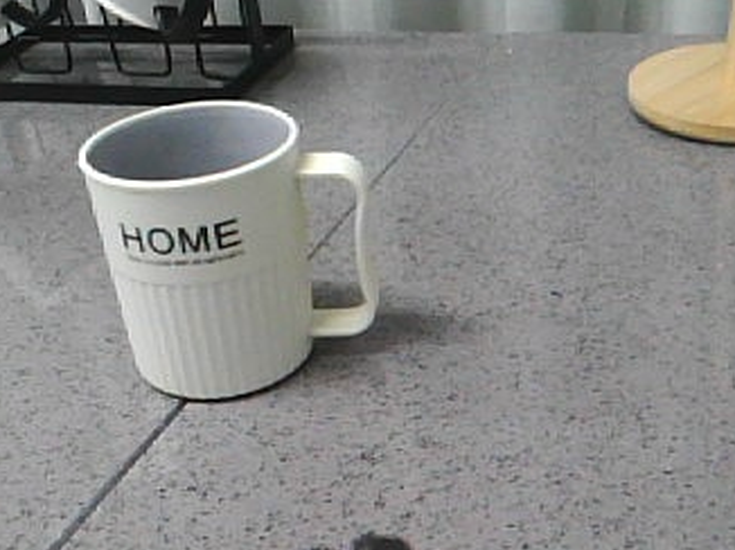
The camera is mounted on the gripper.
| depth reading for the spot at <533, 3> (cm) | 81.1 |
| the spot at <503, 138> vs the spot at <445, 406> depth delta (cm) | 21.9 |
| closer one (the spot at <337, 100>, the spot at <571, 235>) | spot at <571, 235> |
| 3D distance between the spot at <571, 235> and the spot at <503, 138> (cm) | 12.5 |
